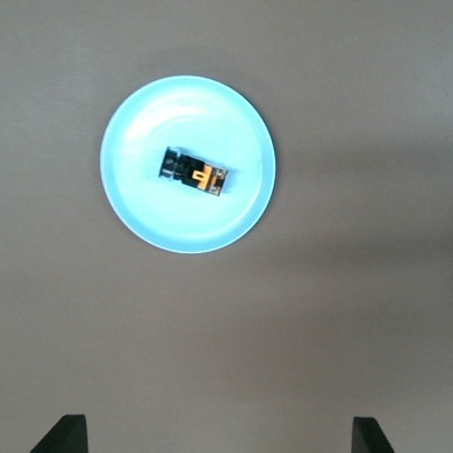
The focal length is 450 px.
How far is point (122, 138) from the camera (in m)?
0.476
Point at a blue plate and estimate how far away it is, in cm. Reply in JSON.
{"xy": [193, 115], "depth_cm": 47.4}
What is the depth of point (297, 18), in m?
0.455
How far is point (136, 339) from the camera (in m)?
0.556
